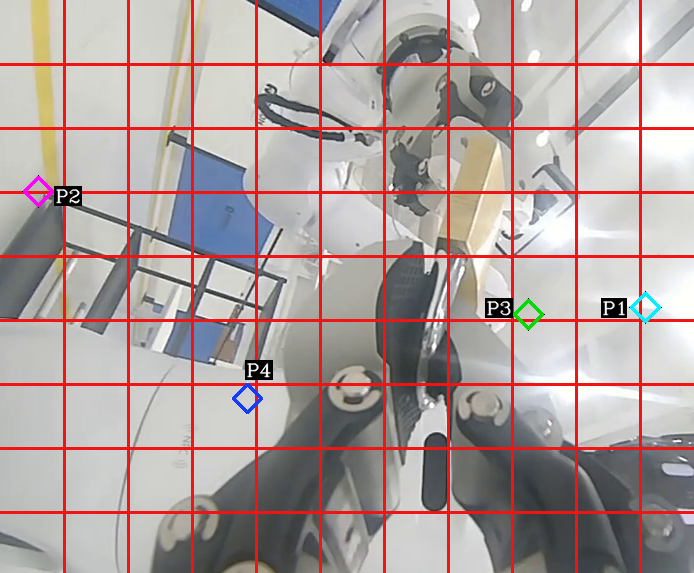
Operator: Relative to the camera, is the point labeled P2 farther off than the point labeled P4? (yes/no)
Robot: Yes
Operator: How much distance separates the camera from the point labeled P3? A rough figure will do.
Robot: 6.1 m
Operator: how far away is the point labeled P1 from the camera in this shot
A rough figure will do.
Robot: 4.6 m
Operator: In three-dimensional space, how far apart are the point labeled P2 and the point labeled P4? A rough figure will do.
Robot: 2.2 m
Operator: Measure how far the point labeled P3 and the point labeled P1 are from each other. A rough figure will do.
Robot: 1.6 m
